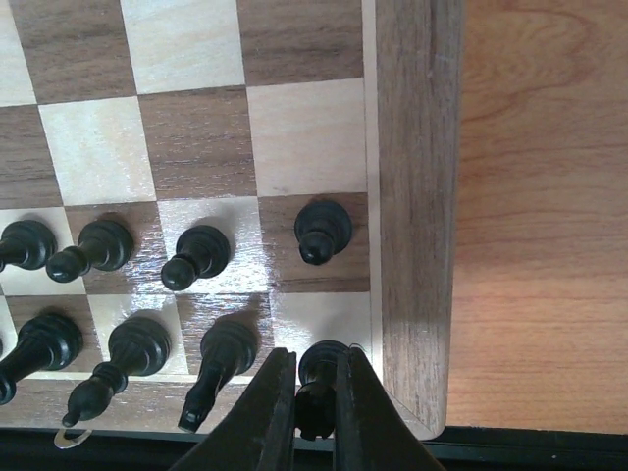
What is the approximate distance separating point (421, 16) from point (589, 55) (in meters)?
0.06

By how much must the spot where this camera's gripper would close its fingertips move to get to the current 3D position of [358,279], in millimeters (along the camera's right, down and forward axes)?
(12, -21, 17)

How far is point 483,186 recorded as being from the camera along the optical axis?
0.413 feet

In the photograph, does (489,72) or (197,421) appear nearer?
(197,421)

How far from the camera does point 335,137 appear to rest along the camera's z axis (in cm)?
10.2

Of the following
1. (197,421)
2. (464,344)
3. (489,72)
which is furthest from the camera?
(464,344)

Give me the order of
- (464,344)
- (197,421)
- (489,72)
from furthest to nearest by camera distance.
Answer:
1. (464,344)
2. (489,72)
3. (197,421)

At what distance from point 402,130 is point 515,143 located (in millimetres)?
46

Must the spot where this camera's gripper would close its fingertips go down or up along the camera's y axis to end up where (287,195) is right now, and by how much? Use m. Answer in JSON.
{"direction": "up", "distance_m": 0.045}

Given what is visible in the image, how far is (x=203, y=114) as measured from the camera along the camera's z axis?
10.4 cm

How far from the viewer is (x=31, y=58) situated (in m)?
0.10

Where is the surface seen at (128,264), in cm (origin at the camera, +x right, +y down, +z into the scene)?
(-5.9, 0.9, 12.0)

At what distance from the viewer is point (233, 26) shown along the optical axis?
0.10m

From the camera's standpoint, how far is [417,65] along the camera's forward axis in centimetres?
9.5

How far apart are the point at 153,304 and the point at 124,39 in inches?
3.05

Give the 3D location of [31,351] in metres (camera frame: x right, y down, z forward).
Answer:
(-0.087, 0.036, 0.118)

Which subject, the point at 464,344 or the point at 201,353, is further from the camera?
the point at 464,344

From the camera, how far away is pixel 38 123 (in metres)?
0.11

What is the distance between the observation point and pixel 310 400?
0.08m

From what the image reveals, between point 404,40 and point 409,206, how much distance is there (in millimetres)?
42

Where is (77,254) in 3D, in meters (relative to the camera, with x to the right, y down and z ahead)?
(-0.062, 0.005, 0.100)

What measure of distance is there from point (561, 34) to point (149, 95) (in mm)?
119

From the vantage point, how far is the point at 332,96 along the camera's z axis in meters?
0.10

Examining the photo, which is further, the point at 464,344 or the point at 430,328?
the point at 464,344

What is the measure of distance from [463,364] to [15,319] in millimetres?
162

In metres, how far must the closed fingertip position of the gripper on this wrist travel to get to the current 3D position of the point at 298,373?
0.009

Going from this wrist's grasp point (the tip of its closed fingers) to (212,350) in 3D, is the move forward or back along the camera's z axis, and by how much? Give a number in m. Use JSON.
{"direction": "forward", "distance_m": 0.019}
